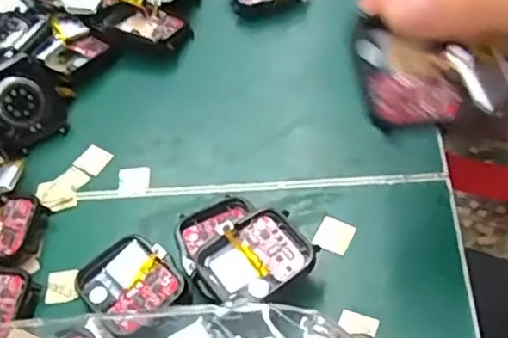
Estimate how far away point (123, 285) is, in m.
0.26
